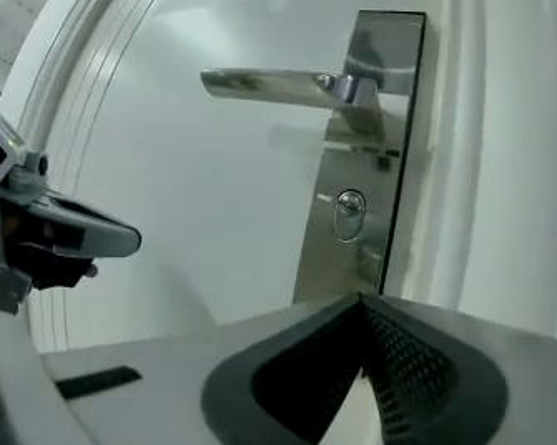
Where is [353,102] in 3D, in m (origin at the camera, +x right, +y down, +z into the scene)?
(0.042, -0.072, 0.135)

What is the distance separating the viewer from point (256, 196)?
23.7cm

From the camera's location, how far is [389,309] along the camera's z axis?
0.090m

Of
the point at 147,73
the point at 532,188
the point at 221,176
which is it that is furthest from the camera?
the point at 147,73

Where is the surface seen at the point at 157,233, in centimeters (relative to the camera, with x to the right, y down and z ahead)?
(-13.9, 1.5, 29.8)

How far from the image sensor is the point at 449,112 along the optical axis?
0.140 m

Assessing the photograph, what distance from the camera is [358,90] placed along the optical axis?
0.433 feet

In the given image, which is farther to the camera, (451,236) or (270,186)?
(270,186)

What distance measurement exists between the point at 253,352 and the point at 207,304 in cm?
20.2

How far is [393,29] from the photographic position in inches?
6.88

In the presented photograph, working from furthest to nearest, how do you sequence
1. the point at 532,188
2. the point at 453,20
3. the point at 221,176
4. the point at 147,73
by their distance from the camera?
the point at 147,73 > the point at 221,176 > the point at 453,20 > the point at 532,188

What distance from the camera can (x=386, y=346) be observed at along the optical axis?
0.087m

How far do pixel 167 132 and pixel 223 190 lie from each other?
0.123m

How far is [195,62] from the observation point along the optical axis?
11.56 inches

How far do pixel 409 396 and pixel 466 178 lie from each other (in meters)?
0.132

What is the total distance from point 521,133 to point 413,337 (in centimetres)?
14.5

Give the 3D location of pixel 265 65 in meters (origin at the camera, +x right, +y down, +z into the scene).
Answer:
(-0.023, -0.164, 0.243)

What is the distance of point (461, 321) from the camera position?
2.86 inches

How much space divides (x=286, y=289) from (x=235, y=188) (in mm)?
105

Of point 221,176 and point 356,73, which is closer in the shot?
point 356,73

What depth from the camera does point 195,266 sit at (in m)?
0.269

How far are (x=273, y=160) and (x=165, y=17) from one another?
1.185 ft

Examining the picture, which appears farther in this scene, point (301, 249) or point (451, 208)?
point (301, 249)
